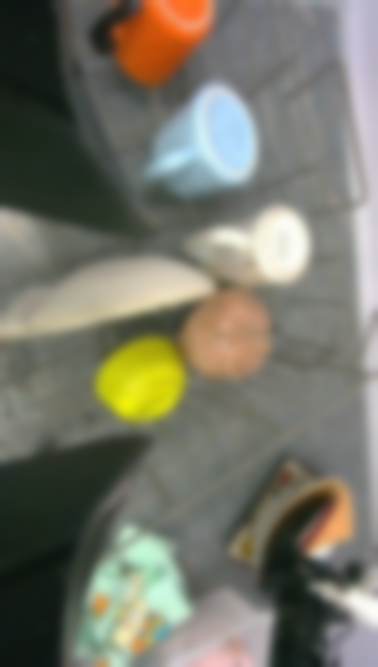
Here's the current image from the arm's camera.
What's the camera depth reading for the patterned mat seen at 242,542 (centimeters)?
The patterned mat seen at 242,542 sits about 61.9 centimeters away.
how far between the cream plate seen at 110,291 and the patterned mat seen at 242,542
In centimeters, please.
~58.1 centimeters
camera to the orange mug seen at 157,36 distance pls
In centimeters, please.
It's roughly 32.7 centimeters from the lens.
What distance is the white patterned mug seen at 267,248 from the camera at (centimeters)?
Roughly 36.4 centimeters.
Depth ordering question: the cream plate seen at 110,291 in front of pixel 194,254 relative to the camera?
yes
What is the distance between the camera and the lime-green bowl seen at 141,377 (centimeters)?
Estimated at 37.3 centimeters.
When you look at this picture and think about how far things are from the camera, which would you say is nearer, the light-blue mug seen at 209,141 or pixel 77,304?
Pixel 77,304, it seems.
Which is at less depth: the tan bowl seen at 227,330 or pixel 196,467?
The tan bowl seen at 227,330, it seems.
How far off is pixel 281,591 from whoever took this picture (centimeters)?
Somewhere near 40.0 centimeters.
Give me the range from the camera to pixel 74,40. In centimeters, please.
Roughly 39.8 centimeters from the viewpoint.
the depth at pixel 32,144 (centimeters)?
I'd estimate 7.6 centimeters.
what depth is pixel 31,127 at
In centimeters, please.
It's about 7.0 centimeters away.
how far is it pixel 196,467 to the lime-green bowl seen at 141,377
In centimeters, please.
That's roughly 26.8 centimeters.
